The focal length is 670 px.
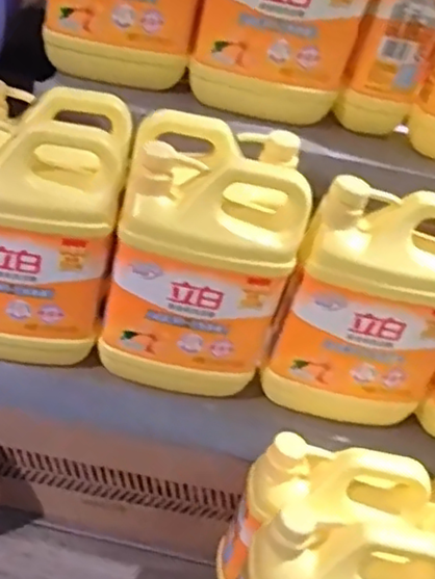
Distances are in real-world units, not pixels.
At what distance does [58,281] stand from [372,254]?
0.256 metres

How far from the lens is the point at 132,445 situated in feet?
2.176

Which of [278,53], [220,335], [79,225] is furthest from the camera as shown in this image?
[278,53]

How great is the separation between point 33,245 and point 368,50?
36.6 cm

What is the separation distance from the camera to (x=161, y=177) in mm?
530

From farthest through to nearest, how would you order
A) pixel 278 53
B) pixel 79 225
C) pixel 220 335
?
pixel 278 53
pixel 220 335
pixel 79 225

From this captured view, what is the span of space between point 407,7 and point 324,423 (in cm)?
38.4

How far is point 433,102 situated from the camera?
26.19 inches

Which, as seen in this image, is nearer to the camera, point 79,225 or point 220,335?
point 79,225

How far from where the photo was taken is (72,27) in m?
0.651

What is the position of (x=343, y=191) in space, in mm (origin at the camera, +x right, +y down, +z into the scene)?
(98, -76, 556)

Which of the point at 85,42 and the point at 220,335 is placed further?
the point at 85,42

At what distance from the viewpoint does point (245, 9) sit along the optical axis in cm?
62.7

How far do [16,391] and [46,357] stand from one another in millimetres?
60

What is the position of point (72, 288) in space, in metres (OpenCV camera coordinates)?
(-0.126, 0.000, 0.568)

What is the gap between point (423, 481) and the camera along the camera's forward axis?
599 millimetres

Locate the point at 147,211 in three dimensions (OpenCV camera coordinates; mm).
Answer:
(-57, -61, 533)

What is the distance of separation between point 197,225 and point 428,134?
30.7cm

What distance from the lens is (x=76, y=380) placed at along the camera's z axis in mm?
626

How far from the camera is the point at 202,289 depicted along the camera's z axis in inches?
21.90

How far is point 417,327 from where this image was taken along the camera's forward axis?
1.915 feet

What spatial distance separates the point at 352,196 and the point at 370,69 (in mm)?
181

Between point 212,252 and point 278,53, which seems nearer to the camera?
point 212,252
